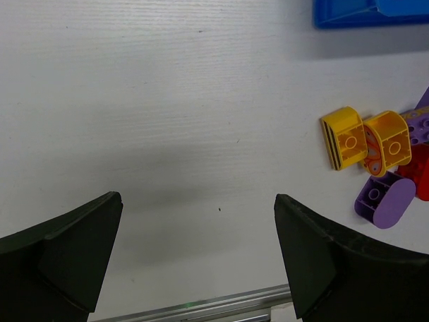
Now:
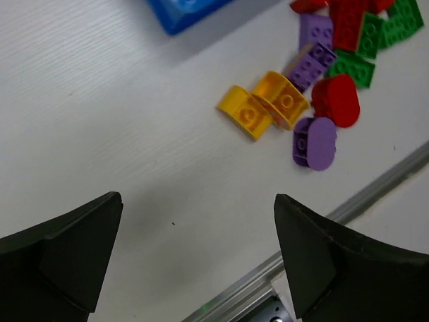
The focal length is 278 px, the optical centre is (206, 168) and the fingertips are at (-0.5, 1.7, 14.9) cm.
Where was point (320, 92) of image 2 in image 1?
[415, 155]
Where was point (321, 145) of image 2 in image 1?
[392, 205]
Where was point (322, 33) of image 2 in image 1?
out of view
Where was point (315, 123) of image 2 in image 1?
[399, 181]
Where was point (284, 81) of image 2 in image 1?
[402, 128]
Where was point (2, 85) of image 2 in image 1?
out of view
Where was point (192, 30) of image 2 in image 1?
[341, 34]
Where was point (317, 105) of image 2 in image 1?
[406, 165]
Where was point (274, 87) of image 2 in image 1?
[390, 128]
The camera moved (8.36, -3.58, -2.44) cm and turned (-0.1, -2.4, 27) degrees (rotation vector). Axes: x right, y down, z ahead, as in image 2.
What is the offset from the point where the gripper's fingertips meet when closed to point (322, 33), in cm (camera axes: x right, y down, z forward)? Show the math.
In image 1: out of view, so can't triangulate
Estimated depth ≈ 30.9 cm
Right of the camera ≈ 13.1 cm
Down from the camera ≈ -15.2 cm
Offset = (right, down, depth) - fingertips = (13.1, -15.2, 30.9) - (-0.5, 1.7, 14.9) = (13.6, -16.9, 16.0) cm
Between the fingers? no
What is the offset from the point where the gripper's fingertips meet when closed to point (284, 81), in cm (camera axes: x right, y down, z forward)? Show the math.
In image 1: (402, 128)
Lens distortion: small
With the camera's turn undone = (402, 128) rotated by (0.1, 2.4, -27) degrees = (378, 37)
Disparity in x = 378 - 284 = 94 px
Pixels from centre = 378 - 206 = 172 px
Depth = (focal length · move right - pixels from centre · move ahead) / disparity = (278 · 8.36 - 172 · (-2.44)) / 94 = (2324.08 - (-419.68)) / 94 = 2743.76 / 94 = 29.2 cm
Right of the camera = (x - centre x) · depth / focal length = (284 - 206) · 29.2 / 278 = 8.2 cm
Down from the camera = (y - centre y) · depth / focal length = (81 - 168) · 29.2 / 278 = -9.1 cm
Offset = (right, down, depth) - fingertips = (8.2, -9.1, 29.2) - (-0.5, 1.7, 14.9) = (8.7, -10.8, 14.3) cm
Between the fingers? no
